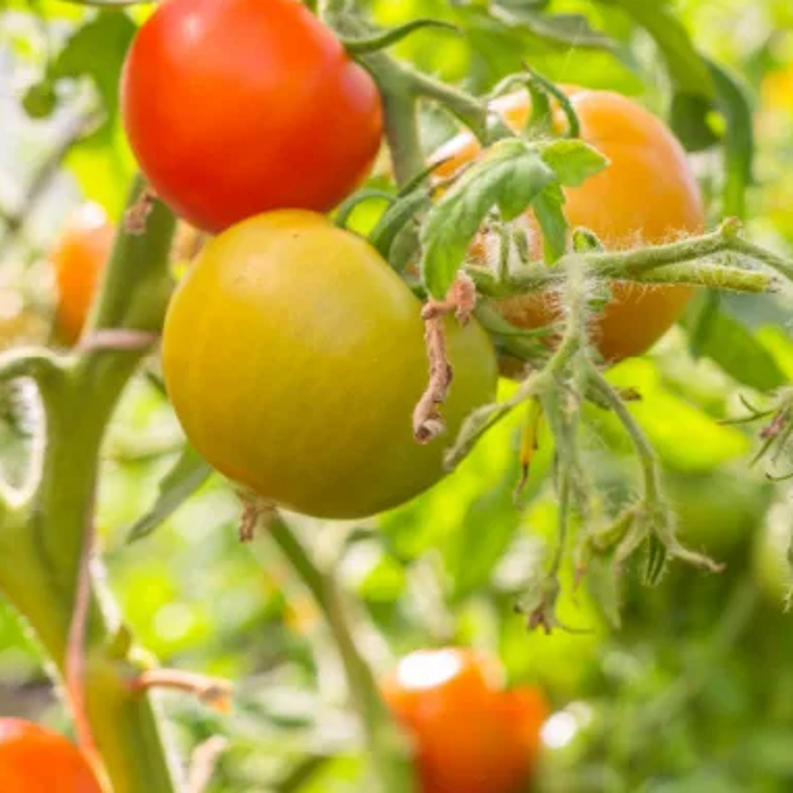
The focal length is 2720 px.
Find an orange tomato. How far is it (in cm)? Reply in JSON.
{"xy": [611, 212], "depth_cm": 55.9}
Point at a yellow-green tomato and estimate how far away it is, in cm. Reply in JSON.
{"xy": [312, 366], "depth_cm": 51.3}
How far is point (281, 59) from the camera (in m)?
0.550
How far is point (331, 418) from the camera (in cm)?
51.4
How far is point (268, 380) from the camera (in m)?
0.516
